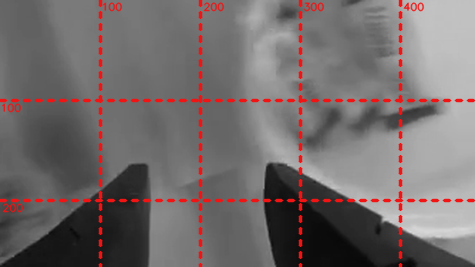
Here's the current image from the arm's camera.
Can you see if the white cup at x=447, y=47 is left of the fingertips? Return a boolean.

False

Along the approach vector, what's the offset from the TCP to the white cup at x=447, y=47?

~6.1 inches

